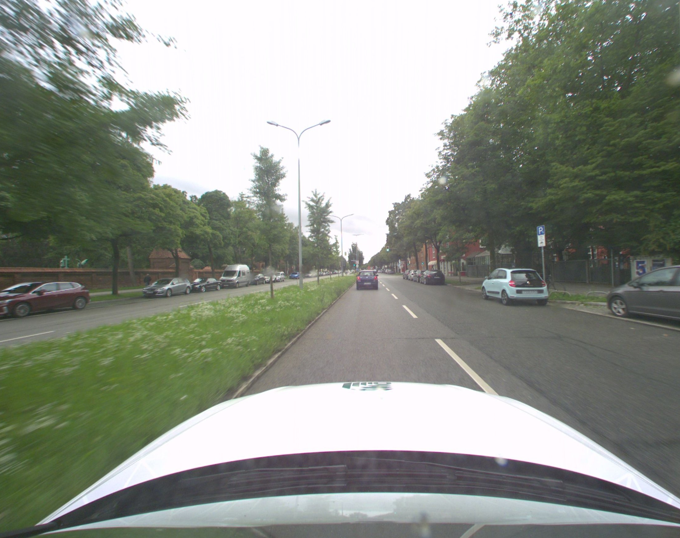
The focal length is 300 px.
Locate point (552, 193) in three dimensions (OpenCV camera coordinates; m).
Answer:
(10.37, -3.61, 13.81)

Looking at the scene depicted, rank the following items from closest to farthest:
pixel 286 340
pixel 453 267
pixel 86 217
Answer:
pixel 86 217
pixel 286 340
pixel 453 267

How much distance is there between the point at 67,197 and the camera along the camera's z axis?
14.0 feet

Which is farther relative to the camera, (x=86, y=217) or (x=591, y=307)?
(x=591, y=307)

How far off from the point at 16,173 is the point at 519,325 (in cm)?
970

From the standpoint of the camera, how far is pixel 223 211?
123ft

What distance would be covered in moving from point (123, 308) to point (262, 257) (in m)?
40.5

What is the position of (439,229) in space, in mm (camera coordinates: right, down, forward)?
(10886, -4259, 31726)

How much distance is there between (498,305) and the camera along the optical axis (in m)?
12.2

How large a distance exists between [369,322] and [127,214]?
6.26 m

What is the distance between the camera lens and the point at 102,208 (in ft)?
13.0

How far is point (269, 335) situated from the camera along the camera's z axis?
19.5ft

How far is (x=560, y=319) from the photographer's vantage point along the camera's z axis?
8308 millimetres

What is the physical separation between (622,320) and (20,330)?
19.0 meters

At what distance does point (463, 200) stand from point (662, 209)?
8.85 meters

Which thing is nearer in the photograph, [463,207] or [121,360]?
[121,360]

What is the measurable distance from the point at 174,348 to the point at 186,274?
4610cm

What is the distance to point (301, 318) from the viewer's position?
792cm

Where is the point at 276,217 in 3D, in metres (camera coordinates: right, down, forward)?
(-2.54, -2.08, 12.47)

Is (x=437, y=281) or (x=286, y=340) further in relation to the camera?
(x=437, y=281)

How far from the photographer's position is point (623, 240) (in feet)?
43.9

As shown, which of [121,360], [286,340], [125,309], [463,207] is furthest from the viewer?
[463,207]

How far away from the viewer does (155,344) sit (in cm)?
513
